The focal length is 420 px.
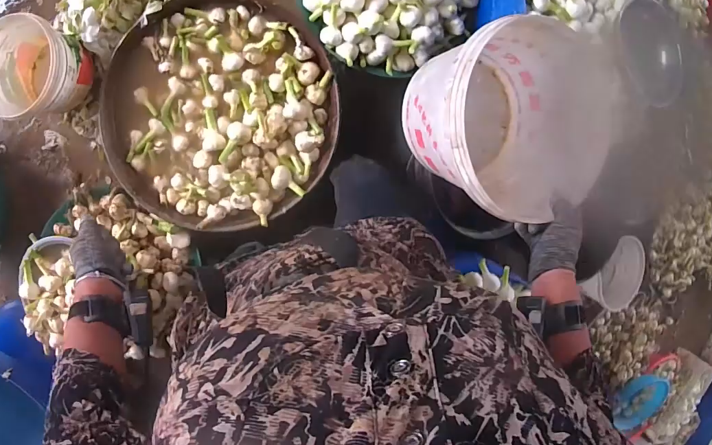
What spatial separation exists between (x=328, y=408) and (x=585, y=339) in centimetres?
36.8

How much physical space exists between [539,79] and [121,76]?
1.00 metres

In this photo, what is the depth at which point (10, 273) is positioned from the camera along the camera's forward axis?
1.16 m

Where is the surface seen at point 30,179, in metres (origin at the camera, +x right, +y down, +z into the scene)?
(-1.064, -0.110, 1.091)

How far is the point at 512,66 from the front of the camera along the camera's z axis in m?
0.65

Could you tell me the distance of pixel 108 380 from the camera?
0.35 m

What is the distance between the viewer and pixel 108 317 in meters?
0.41

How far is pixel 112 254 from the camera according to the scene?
1.590ft

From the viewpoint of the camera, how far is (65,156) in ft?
3.73

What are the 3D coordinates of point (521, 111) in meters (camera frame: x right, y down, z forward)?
(0.305, -0.183, 0.702)

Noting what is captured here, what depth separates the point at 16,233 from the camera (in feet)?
3.68

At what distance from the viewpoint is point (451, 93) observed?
0.46m

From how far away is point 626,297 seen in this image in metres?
1.43

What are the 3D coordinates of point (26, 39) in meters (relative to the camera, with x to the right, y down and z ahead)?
(-0.997, -0.545, 0.909)

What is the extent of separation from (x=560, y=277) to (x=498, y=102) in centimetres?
37.0
